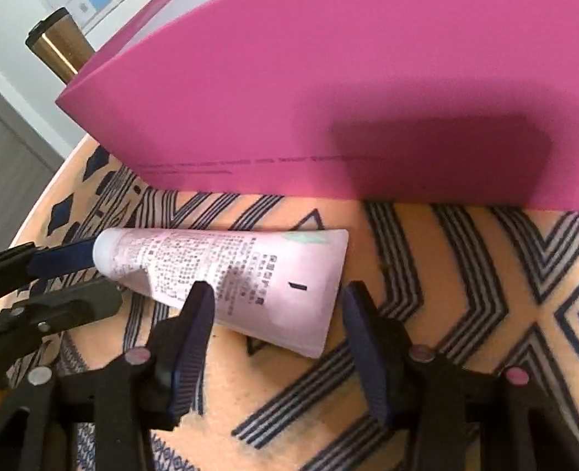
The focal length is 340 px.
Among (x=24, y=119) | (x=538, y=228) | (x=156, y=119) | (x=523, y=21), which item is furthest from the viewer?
(x=24, y=119)

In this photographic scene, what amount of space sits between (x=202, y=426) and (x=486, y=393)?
11.1 cm

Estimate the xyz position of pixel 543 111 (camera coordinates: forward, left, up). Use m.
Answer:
(0.071, -0.072, 0.032)

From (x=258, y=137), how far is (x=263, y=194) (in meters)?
0.05

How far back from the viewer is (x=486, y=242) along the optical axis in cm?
11.2

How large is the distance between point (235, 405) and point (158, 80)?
0.443ft

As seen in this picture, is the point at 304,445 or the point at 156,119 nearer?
the point at 304,445

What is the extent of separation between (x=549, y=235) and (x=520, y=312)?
3.1cm

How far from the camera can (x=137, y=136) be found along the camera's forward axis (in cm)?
17.3

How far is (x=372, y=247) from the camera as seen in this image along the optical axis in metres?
0.14

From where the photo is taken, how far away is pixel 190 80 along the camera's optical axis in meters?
0.11

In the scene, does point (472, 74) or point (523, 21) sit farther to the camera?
point (472, 74)

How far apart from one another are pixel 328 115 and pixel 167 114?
0.254ft

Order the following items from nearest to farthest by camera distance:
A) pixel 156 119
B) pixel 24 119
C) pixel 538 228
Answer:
pixel 538 228 < pixel 156 119 < pixel 24 119

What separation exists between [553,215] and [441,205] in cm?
4.9

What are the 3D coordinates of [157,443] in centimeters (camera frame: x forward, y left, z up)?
(12.8, 5.9, -9.8)

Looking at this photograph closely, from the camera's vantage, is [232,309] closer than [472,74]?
No

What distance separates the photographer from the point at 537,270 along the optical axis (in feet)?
0.31

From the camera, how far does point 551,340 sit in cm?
8.2

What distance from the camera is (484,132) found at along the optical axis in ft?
0.29

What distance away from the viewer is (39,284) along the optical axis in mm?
263

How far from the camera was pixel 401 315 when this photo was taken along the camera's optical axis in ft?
0.38

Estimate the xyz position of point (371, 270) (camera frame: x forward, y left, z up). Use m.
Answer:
(0.132, -0.032, -0.014)
